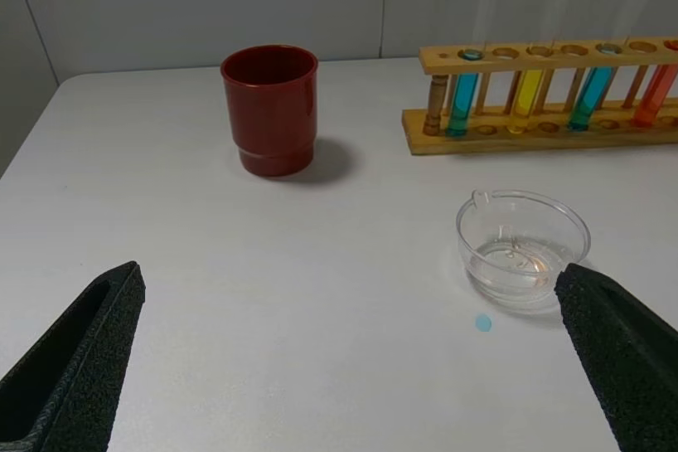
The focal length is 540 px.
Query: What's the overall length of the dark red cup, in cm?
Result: Estimated 11.6 cm.
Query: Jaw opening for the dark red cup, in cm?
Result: 7.3 cm wide.
